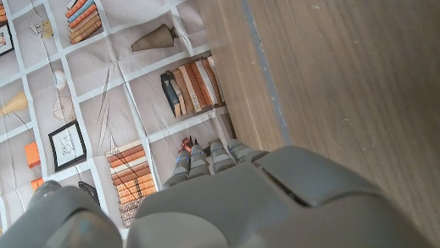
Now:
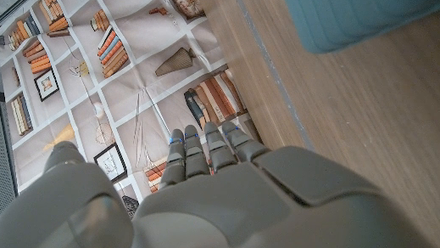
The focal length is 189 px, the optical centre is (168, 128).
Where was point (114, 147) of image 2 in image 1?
[73, 125]
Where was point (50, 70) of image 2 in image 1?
[5, 24]
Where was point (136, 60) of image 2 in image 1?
[110, 29]
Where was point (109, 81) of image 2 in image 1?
[76, 48]
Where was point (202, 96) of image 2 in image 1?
[179, 81]
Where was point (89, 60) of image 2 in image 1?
[54, 20]
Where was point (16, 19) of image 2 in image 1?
out of view
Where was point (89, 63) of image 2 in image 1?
[54, 23]
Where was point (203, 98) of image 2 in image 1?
[181, 84]
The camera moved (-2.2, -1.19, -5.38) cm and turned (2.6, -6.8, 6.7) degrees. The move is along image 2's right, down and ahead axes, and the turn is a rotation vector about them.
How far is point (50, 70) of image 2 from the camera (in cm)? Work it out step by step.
In image 1: (5, 24)
Lens distortion: small, but non-square pixels can throw off triangulation
Depth ≈ 75.5 cm
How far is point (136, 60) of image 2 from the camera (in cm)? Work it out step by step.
In image 1: (110, 29)
Lens distortion: small, but non-square pixels can throw off triangulation
Depth ≈ 64.3 cm
